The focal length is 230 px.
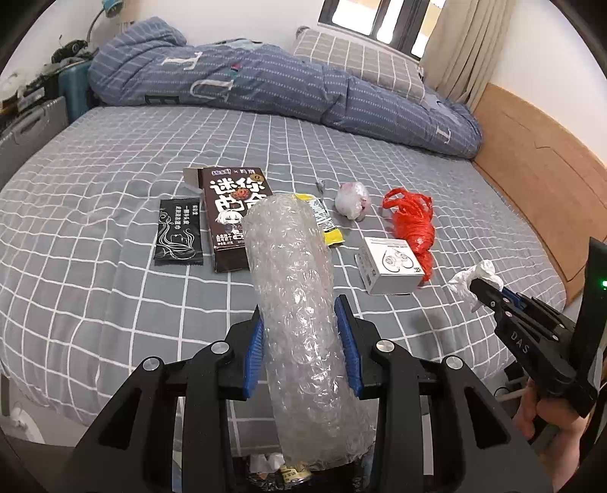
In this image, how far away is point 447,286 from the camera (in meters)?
0.33

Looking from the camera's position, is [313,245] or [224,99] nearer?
[313,245]

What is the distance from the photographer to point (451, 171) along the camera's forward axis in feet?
2.80

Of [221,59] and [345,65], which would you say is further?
[345,65]

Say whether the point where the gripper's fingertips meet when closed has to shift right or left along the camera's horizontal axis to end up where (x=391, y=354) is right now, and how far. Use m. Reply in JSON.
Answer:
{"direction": "right", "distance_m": 0.031}

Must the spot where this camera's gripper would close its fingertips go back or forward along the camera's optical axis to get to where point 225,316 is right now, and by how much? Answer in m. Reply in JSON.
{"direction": "forward", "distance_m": 0.090}

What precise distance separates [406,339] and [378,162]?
548mm

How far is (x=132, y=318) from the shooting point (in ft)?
0.59

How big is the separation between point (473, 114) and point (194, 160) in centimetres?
156.7

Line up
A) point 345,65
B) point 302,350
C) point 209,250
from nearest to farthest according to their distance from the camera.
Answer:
point 302,350, point 209,250, point 345,65

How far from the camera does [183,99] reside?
2.067 ft

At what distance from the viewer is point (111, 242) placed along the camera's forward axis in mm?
227

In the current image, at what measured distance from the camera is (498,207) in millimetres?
754

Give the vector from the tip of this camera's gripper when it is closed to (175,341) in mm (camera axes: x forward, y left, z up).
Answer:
(53, 117, -51)

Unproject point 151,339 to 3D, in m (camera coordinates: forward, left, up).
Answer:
(0.175, 0.141, -0.084)

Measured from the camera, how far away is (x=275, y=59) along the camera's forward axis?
1.942 feet

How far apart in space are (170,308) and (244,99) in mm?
723

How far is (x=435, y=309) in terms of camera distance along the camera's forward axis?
11.26 inches

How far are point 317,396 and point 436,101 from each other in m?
1.30

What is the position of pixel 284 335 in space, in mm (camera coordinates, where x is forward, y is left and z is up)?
(94, 7, -36)

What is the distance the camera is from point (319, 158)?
1.771 feet

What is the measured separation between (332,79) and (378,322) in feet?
2.56

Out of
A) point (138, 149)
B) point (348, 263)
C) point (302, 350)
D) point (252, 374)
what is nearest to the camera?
point (252, 374)

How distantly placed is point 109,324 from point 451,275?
50.0 centimetres

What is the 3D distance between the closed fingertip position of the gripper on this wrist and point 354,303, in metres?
0.15

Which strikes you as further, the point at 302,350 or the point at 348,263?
the point at 348,263

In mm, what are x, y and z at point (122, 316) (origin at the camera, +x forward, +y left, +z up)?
(175, 178, -67)
